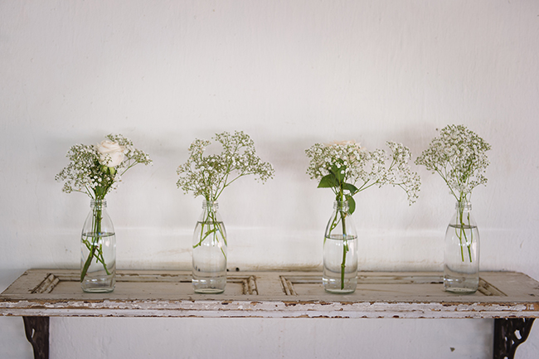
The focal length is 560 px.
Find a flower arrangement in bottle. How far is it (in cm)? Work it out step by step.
Location: (460, 182)
Edge pixels: (454, 124), (463, 290)
Span in the image = √((463 - 454)² + (290 - 124)²) = 166 px
Actual span ≈ 36.4 cm
Depth = focal length · actual span / span in the image = 560 · 36.4 / 166 = 122.8 cm
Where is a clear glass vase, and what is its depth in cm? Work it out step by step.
Location: (98, 250)
Edge pixels: (98, 200), (98, 292)
Span in the image = 292 - 200 = 92 px
Actual span ≈ 19.5 cm
Depth = focal length · actual span / span in the image = 560 · 19.5 / 92 = 118.7 cm
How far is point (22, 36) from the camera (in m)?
1.285
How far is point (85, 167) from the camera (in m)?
1.154
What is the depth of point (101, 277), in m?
1.182
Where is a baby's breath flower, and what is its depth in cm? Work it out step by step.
Location: (220, 165)
Edge pixels: (177, 180), (256, 155)
Span in the image = √((256 - 177)² + (180 - 155)²) = 83 px
Actual span ≈ 17.5 cm
Depth = focal length · actual span / span in the image = 560 · 17.5 / 83 = 118.1 cm
